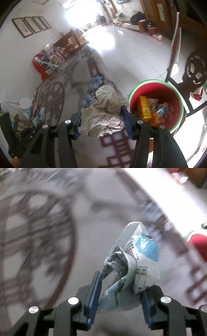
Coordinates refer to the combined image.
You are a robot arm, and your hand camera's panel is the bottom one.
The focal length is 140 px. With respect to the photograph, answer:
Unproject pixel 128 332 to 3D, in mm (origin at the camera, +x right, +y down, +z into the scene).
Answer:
(37, 138, 197)

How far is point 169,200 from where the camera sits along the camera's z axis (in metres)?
1.485

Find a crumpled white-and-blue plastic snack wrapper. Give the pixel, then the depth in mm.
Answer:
(134, 261), 91 mm

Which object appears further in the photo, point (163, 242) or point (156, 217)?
point (156, 217)

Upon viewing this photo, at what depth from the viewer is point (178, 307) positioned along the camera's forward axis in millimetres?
66

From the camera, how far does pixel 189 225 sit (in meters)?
1.289

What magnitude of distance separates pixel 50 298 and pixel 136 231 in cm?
20.1

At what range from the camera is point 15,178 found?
1.434 feet

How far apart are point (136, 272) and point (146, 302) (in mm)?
22

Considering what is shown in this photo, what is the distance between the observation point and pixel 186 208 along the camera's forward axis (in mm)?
1419

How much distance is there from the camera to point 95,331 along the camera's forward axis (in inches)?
7.86

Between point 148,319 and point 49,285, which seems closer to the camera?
point 148,319

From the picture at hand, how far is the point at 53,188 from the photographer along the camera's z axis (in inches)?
14.91

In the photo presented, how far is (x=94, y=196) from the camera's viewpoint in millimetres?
354

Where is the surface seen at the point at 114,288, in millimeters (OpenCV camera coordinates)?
(8, 26, 95)

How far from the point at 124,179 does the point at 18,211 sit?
351 mm

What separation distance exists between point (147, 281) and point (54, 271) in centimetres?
20.6

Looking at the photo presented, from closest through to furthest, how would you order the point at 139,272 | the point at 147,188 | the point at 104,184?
the point at 139,272
the point at 104,184
the point at 147,188
